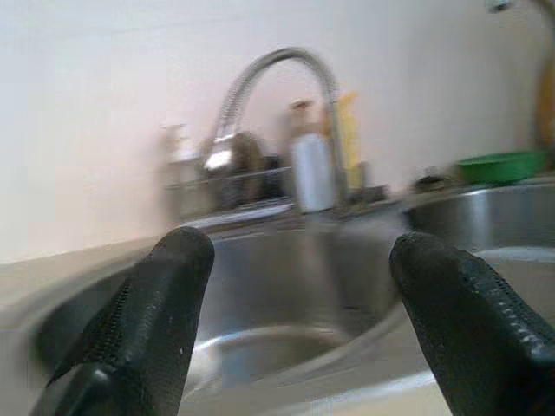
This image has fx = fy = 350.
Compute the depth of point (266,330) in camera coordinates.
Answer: 52.7cm
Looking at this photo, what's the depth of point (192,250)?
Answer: 8.8cm
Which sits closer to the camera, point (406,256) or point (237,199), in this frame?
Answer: point (406,256)
